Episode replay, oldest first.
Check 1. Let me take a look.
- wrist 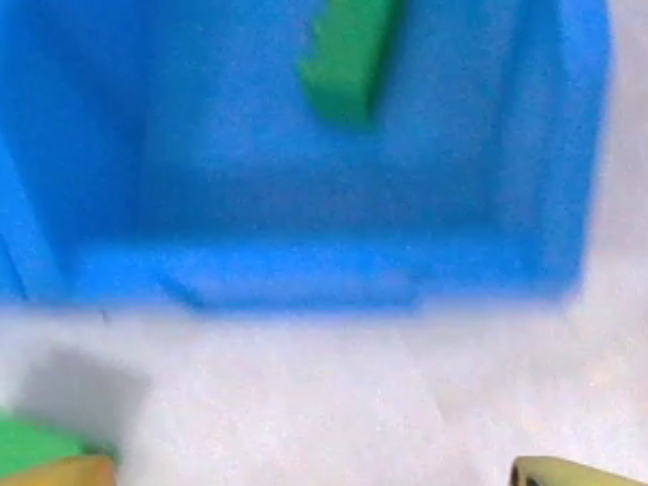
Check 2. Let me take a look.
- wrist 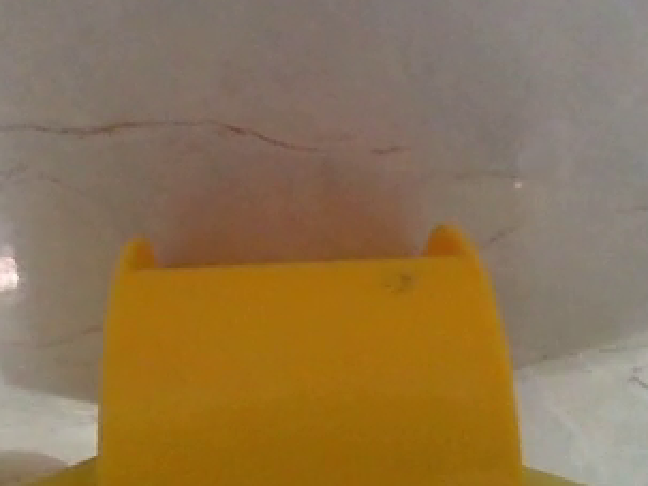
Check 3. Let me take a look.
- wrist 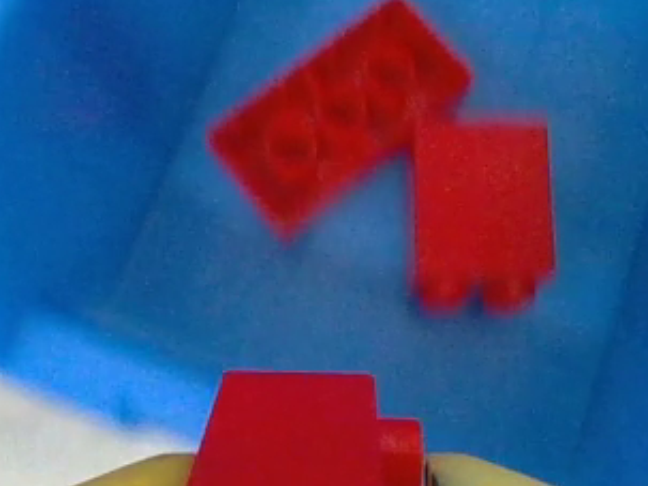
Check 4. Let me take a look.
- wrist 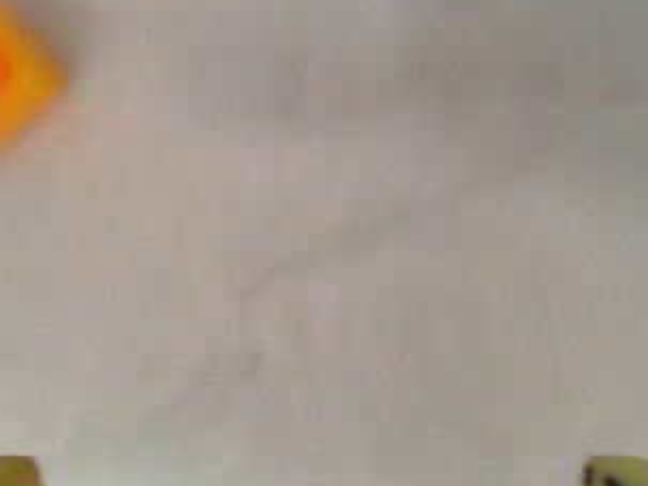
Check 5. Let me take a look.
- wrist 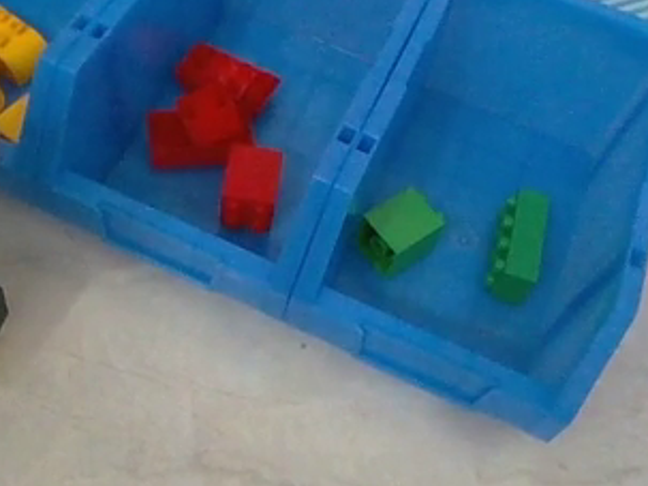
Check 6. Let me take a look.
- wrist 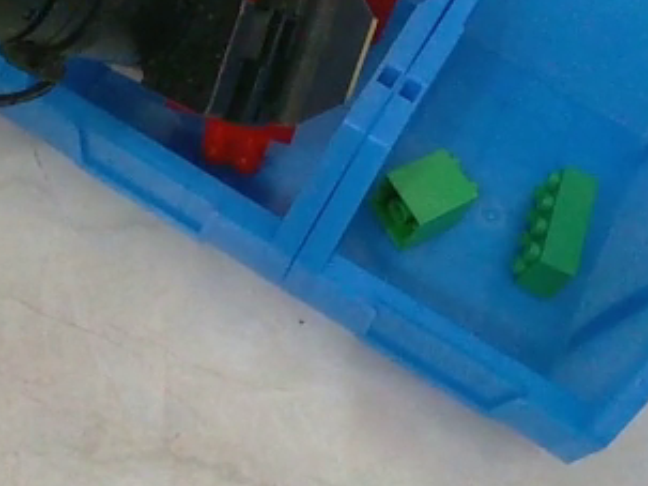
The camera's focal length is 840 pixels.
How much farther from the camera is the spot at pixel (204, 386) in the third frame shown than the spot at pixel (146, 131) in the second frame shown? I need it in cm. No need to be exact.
8 cm
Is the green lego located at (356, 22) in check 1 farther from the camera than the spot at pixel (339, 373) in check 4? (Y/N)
Y
